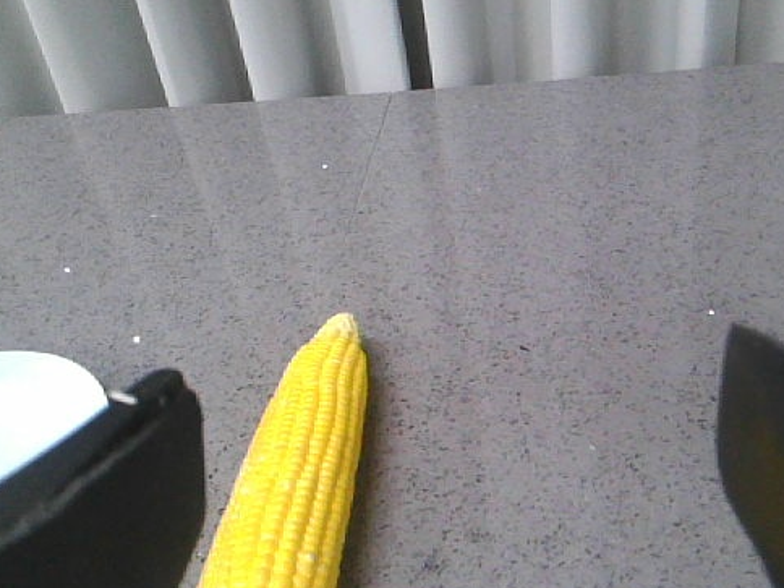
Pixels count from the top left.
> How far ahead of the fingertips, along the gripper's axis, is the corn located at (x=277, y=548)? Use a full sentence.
Projected onto the approach axis, the distance from the fingertips to the corn located at (x=277, y=548) comes to 0.135 meters.
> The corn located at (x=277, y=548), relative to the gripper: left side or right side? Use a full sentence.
Aligning the TCP with the corn located at (x=277, y=548) requires a shift to the left.
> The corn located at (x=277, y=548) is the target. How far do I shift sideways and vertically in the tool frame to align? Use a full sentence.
In the gripper's own frame, pointing the fingers straight at the corn located at (x=277, y=548) calls for a shift of 0.068 meters left and 0.154 meters down.
